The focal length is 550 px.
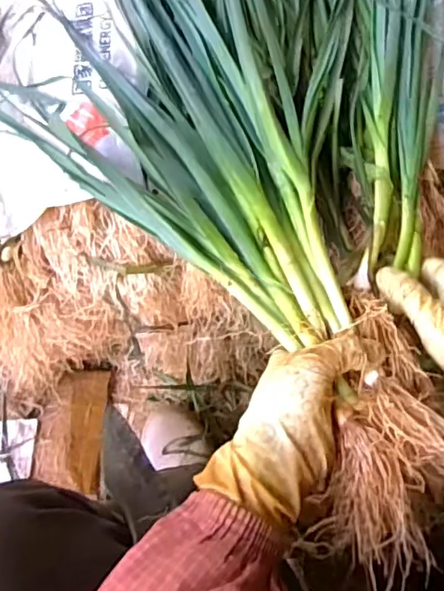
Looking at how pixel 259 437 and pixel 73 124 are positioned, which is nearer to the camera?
pixel 259 437

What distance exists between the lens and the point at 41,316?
25.48 inches

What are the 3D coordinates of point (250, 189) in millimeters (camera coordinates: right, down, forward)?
(25, -91, 456)

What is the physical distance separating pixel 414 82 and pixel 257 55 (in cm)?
16.8

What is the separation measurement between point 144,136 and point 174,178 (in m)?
0.067

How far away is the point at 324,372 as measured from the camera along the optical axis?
36.5 centimetres

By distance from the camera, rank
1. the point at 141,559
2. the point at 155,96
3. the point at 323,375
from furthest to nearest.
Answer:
the point at 155,96
the point at 323,375
the point at 141,559

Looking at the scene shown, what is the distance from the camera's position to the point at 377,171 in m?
0.480

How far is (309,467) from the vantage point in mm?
365

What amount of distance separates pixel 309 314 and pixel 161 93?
31.4cm

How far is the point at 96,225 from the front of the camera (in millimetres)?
576

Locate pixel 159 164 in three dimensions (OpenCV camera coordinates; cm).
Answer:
(-5.7, -12.4, 50.9)

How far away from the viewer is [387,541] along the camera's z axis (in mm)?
377

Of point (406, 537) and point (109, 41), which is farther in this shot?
point (109, 41)

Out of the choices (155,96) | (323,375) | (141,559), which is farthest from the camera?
(155,96)

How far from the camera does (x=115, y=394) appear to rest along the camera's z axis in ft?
2.576

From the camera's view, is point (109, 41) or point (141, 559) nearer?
point (141, 559)

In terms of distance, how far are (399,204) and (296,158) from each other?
0.102 metres

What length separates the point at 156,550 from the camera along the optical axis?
330 mm

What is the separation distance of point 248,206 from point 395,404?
199 millimetres

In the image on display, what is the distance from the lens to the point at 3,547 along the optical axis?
360mm

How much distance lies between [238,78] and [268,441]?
0.326m

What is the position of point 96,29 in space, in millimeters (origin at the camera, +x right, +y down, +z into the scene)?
(-148, -316, 630)
